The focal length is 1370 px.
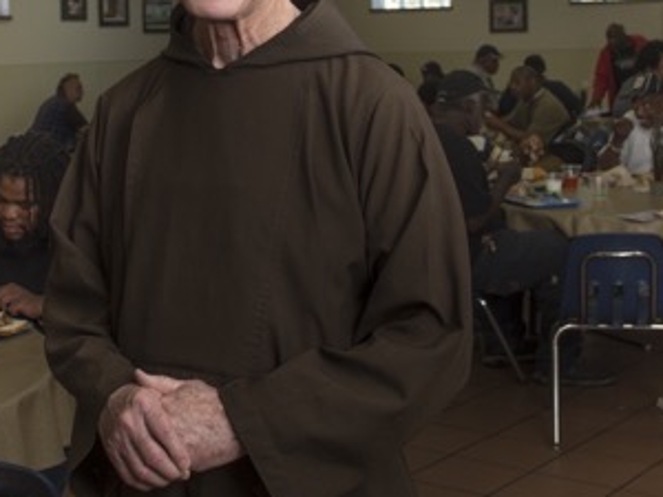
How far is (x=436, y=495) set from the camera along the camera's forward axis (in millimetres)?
4474

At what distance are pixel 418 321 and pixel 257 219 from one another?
0.22m

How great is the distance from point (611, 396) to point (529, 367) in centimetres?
52

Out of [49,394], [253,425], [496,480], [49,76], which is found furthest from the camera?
[49,76]

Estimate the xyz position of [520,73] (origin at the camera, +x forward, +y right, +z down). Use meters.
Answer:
(10.38, 1.42, -1.31)

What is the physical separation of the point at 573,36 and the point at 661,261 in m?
10.8

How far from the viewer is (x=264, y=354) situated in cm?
160

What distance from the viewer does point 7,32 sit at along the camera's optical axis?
1447cm

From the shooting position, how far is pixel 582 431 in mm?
5168

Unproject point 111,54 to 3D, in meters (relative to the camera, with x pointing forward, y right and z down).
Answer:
(15.95, -2.60, -2.30)

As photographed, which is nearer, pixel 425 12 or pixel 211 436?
pixel 211 436

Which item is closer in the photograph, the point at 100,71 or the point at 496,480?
the point at 496,480

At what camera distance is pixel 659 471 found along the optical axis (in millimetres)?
4715

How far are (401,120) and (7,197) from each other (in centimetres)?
214

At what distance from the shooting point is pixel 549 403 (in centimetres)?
556

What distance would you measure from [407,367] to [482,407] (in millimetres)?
4029

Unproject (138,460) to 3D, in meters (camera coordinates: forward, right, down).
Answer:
(1.53, -0.22, 0.24)

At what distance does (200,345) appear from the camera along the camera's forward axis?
1.62 metres

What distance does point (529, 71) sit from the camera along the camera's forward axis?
1042cm

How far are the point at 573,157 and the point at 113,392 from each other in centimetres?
760

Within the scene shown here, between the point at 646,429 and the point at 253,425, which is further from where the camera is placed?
the point at 646,429

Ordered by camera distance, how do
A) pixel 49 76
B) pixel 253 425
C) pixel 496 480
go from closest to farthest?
1. pixel 253 425
2. pixel 496 480
3. pixel 49 76

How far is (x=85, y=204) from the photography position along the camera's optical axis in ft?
5.81
